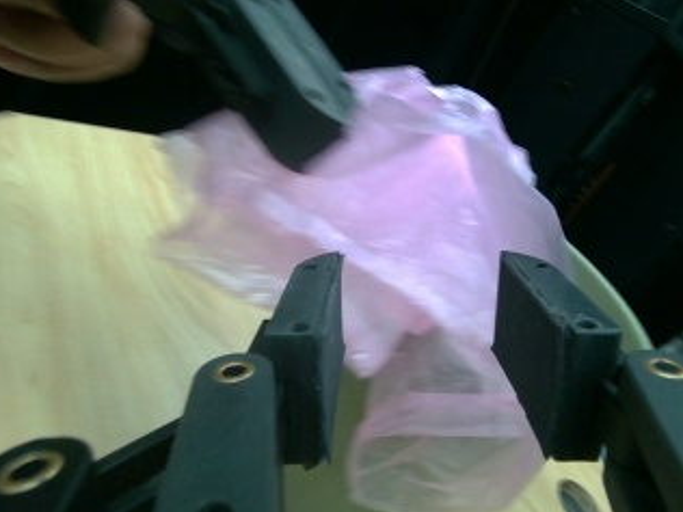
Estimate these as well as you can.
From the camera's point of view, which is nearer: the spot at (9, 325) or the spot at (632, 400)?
The spot at (632, 400), it seems.

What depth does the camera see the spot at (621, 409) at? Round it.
The camera is 6 cm from the spot at (621, 409).

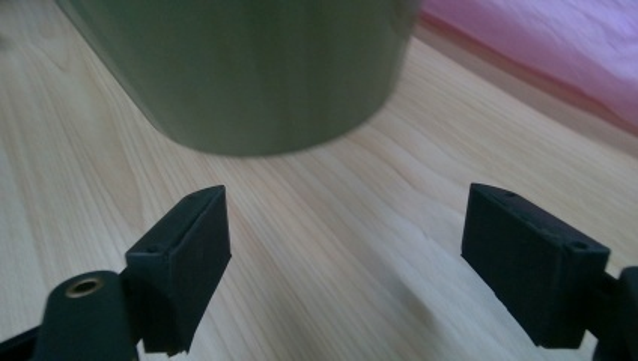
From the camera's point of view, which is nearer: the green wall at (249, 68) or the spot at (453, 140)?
The green wall at (249, 68), it seems.

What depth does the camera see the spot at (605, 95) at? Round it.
The camera is 17 cm from the spot at (605, 95).

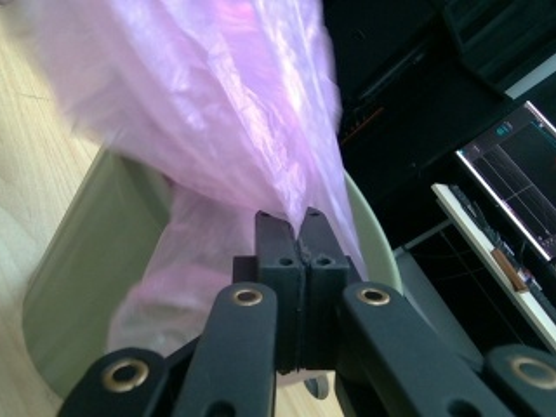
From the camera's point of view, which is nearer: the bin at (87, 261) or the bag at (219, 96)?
The bag, it seems.

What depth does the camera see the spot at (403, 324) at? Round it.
The camera is 6 cm from the spot at (403, 324).

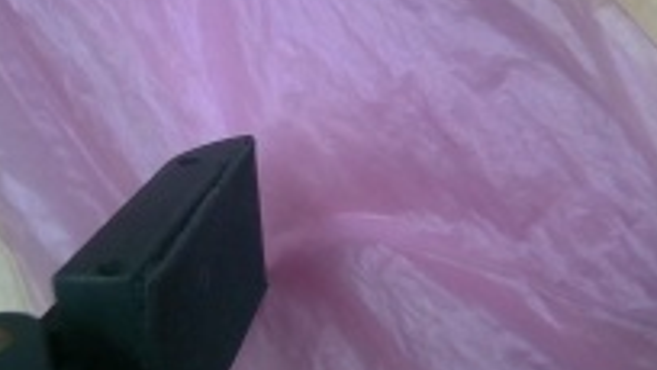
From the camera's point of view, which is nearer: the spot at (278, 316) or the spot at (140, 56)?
The spot at (278, 316), it seems.

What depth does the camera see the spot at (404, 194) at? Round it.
The camera is 11 cm from the spot at (404, 194).

